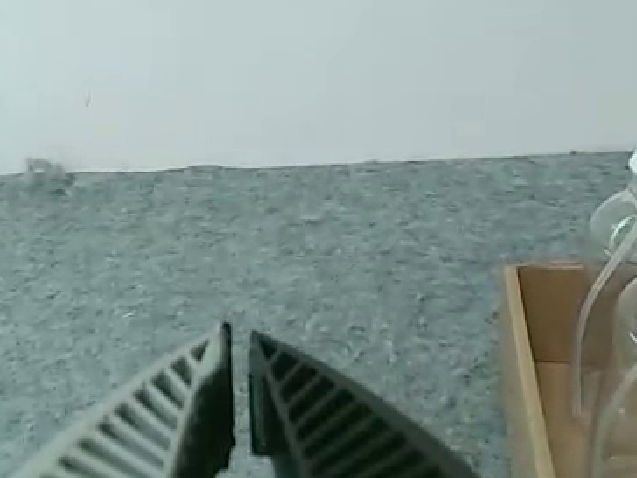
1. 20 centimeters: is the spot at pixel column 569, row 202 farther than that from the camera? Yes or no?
yes
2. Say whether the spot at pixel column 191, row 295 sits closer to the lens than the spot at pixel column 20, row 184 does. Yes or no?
yes
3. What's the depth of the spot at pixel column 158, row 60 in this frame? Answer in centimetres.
47.4 centimeters
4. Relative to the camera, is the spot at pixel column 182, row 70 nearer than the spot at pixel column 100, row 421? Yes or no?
no
